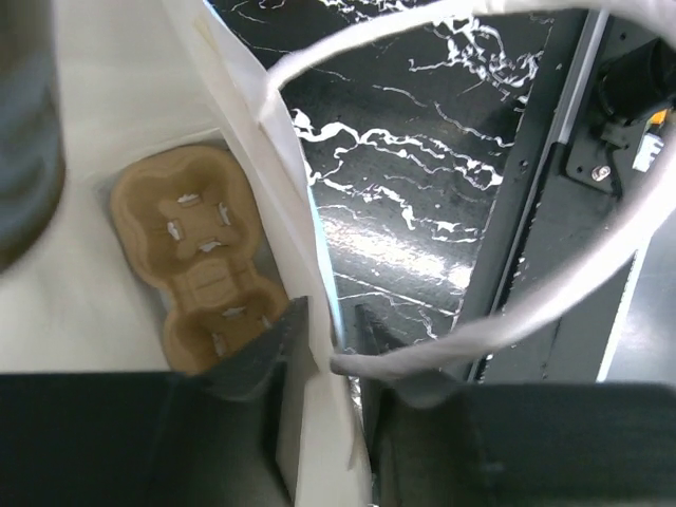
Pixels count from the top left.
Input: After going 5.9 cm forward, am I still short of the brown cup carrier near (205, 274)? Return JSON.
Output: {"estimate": true}
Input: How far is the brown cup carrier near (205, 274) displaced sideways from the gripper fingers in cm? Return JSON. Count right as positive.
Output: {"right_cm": -10.5}
